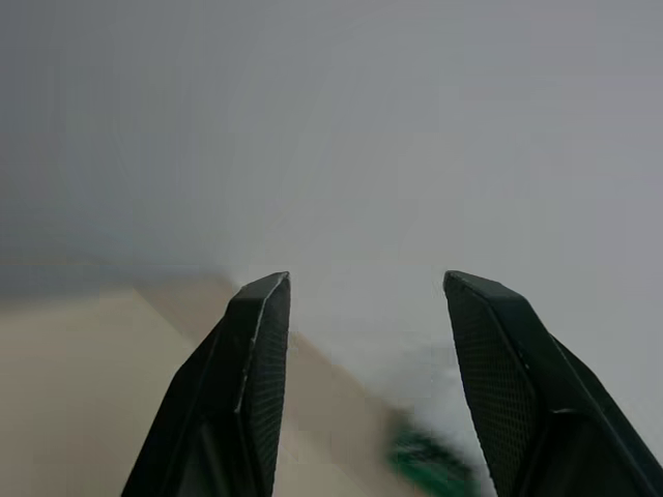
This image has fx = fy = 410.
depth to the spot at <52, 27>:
78.6 cm.
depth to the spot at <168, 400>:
6.2 cm.
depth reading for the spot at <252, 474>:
6.4 cm.
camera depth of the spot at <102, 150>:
78.6 cm.
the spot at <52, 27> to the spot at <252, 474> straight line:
101.2 cm.
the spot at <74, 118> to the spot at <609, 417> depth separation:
73.4 cm.
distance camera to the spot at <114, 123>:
77.2 cm.
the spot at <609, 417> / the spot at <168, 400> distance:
6.6 cm.
